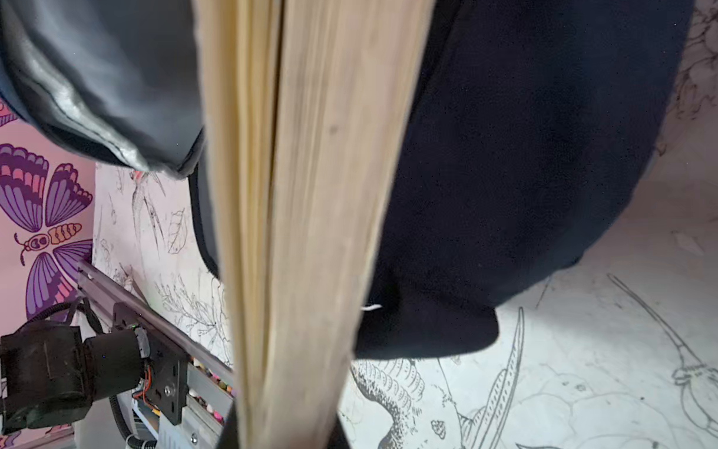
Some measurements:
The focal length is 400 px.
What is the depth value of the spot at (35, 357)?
350 mm
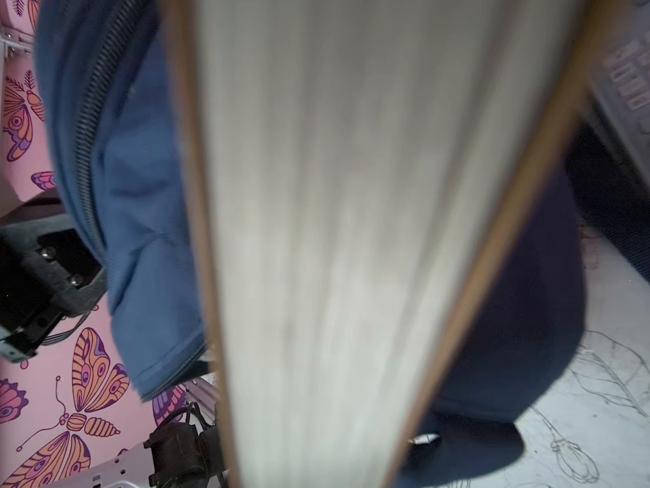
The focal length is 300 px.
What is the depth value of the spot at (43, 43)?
84 mm
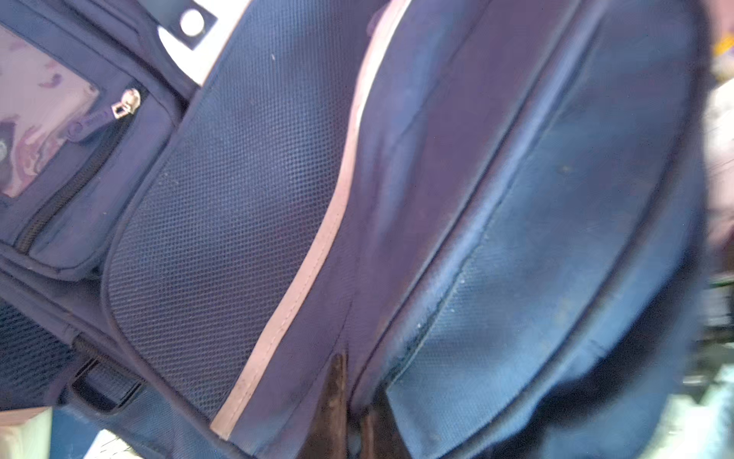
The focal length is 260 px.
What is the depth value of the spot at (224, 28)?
143 mm
